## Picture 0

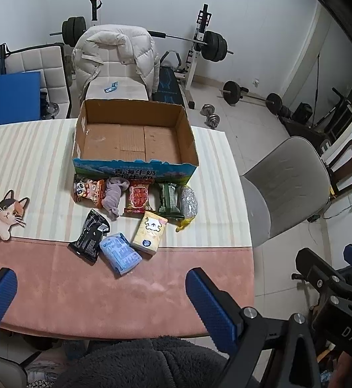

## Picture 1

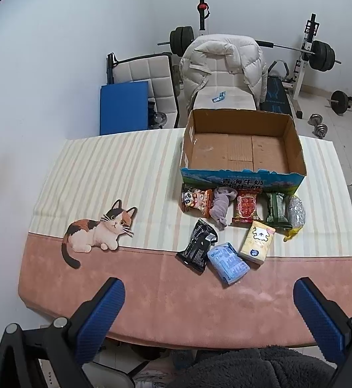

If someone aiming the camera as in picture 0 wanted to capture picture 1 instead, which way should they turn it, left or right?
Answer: left
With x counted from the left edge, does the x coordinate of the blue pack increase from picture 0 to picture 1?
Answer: yes
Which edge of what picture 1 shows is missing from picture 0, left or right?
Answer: left
